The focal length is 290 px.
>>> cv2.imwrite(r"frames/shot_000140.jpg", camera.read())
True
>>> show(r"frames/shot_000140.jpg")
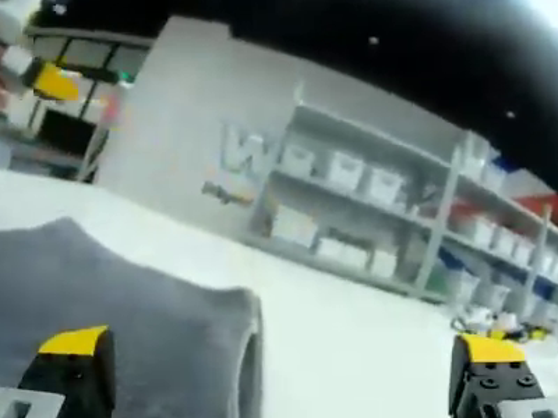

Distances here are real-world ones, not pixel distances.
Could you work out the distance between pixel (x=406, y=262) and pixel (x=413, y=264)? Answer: Approx. 0.09 metres.
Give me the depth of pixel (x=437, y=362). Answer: Approx. 0.43 metres.
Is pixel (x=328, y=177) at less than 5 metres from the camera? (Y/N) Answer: Y.
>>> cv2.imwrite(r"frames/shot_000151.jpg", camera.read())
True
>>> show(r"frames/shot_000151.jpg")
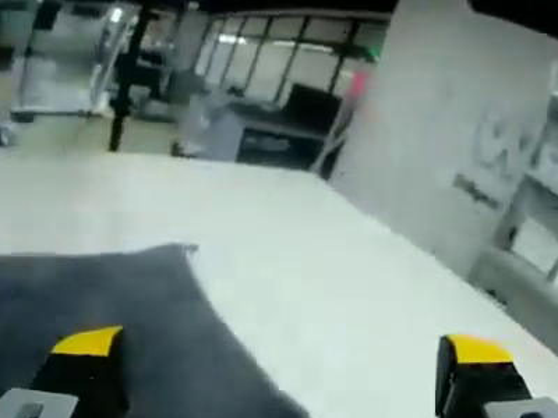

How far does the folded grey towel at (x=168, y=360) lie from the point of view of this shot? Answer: Approx. 0.27 metres.
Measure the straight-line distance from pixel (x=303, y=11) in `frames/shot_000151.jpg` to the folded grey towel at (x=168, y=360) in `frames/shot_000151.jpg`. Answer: Approx. 5.04 metres.
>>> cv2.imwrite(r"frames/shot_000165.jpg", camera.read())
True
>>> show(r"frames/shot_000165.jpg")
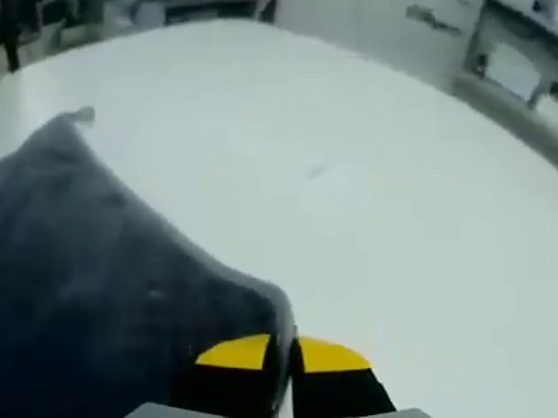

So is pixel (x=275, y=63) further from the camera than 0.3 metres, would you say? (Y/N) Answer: Y.
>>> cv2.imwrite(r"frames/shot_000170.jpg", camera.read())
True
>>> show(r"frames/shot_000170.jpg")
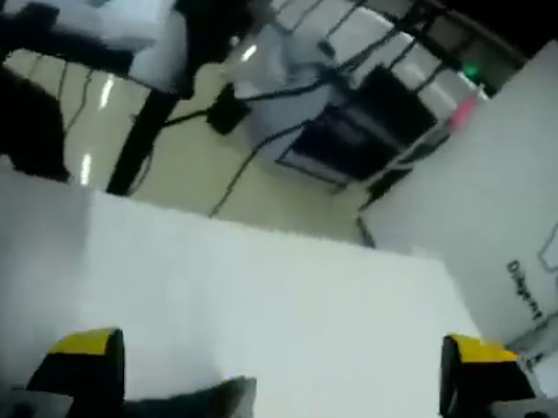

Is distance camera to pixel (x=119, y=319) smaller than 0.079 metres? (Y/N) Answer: N.
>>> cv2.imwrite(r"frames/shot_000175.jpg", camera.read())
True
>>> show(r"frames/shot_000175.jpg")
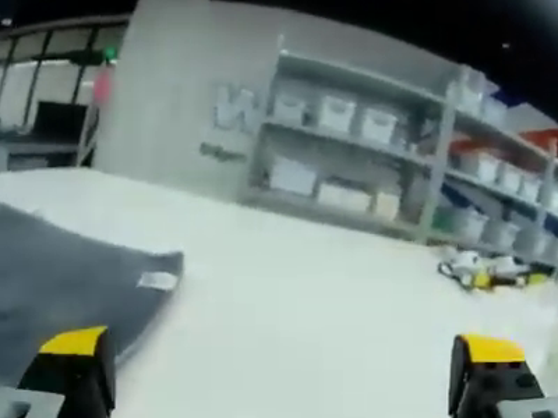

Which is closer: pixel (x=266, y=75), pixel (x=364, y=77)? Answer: Pixel (x=364, y=77).
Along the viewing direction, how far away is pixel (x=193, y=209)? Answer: Approx. 0.87 metres.
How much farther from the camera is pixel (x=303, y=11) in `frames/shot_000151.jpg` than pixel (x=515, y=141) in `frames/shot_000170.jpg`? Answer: 2.24 metres.
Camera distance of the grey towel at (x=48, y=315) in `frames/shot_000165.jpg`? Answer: Approx. 0.13 metres.
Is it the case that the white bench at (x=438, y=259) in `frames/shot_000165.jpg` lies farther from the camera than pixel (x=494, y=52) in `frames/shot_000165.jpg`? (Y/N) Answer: N.
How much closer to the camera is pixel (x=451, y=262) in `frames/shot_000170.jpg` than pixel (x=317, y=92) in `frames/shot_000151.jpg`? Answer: 1.56 metres.
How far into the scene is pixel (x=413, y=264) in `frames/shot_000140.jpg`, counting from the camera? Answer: Approx. 2.87 metres.
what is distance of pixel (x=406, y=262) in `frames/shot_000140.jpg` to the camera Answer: Approx. 2.87 metres.
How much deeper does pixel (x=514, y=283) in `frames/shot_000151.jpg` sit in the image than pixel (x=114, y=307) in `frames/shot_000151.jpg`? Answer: Approx. 1.43 metres.
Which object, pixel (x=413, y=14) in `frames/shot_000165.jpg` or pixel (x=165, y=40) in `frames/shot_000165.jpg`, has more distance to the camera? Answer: Pixel (x=413, y=14) in `frames/shot_000165.jpg`.
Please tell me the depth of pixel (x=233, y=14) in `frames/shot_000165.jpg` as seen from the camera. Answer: Approx. 2.14 metres.
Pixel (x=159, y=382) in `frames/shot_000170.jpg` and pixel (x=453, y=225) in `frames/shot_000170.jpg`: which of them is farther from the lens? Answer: Pixel (x=453, y=225) in `frames/shot_000170.jpg`.
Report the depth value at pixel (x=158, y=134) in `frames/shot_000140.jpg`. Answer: Approx. 2.72 metres.
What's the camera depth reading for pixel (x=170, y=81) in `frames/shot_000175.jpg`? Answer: Approx. 2.63 metres.
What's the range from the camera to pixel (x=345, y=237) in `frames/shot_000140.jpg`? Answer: Approx. 2.86 metres.
